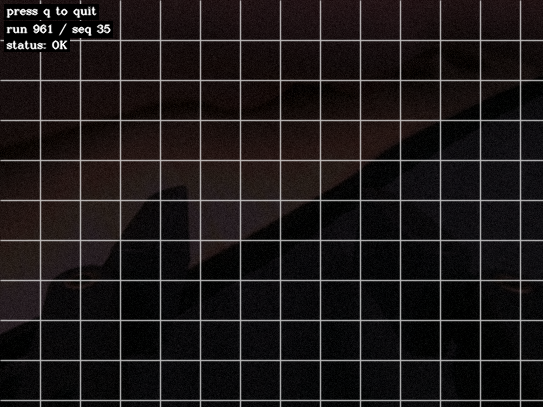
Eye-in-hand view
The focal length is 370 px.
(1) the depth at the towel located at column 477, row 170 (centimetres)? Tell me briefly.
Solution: About 14.1 centimetres.
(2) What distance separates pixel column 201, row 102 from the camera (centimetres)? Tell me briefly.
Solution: Estimated at 14.8 centimetres.
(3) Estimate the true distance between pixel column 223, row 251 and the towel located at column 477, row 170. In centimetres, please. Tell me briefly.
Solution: That's roughly 9.8 centimetres.
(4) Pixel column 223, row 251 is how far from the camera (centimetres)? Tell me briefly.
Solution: That's 11.8 centimetres.
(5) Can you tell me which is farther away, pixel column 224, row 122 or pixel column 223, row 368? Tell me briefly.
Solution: I'd go with pixel column 224, row 122.
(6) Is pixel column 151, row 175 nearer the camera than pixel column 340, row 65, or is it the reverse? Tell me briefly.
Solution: Closer: pixel column 340, row 65
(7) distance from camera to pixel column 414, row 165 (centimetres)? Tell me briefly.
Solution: 14.0 centimetres, roughly.
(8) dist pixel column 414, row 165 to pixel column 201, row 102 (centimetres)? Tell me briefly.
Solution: 8.6 centimetres or so.
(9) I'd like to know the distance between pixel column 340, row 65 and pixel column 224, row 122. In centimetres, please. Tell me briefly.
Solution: About 5.3 centimetres.
